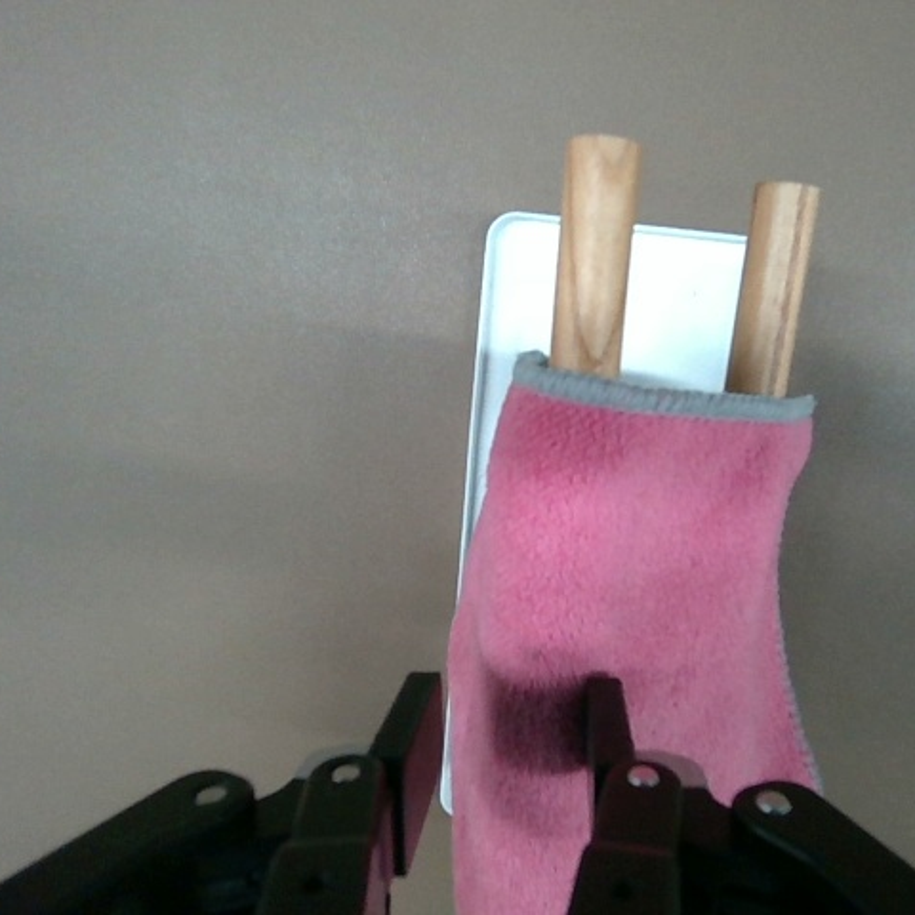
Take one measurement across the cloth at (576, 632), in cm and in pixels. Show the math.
True span ≈ 8.6 cm
Edges: (452, 634), (780, 631)
Apparent span = √((780 - 452)² + (634 - 631)²) = 328 px
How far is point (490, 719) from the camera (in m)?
0.161
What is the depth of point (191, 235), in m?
0.270
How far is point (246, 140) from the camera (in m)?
0.263
